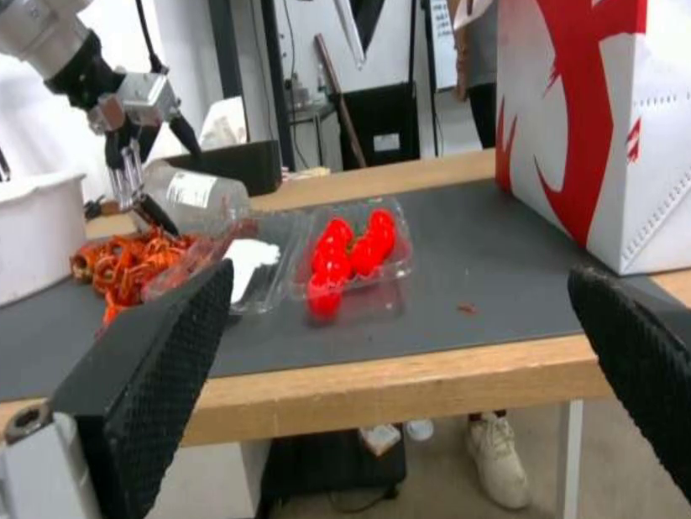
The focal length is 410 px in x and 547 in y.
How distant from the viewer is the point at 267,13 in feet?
4.447

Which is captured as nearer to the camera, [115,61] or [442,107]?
[115,61]

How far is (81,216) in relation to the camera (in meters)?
0.555

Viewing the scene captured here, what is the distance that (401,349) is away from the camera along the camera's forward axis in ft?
1.051

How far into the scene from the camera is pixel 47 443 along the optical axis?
0.068 meters

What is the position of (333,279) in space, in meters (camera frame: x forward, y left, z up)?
(0.349, 0.010, -0.012)

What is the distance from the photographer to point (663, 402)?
8.2cm

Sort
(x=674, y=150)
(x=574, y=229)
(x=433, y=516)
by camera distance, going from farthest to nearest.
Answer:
(x=433, y=516)
(x=574, y=229)
(x=674, y=150)

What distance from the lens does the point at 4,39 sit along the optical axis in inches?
16.18

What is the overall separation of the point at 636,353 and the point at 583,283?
0.079 feet

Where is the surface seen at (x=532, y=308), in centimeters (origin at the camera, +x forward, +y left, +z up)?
(33.2, -15.6, -3.1)

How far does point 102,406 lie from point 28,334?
0.438m

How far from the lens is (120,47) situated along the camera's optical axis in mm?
861

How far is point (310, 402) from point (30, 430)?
0.242 m

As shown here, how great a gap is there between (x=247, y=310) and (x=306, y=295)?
55 millimetres

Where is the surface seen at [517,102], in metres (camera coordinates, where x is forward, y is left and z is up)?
(0.478, -0.207, 0.142)

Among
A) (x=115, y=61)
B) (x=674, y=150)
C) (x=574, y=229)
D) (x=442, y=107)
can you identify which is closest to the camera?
(x=674, y=150)

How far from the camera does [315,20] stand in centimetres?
256.0

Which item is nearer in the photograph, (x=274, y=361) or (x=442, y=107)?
(x=274, y=361)

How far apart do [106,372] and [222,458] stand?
1137 millimetres

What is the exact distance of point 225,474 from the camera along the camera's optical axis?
1124 mm

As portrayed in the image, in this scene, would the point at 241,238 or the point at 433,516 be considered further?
the point at 433,516

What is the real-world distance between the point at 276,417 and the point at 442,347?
0.132 m
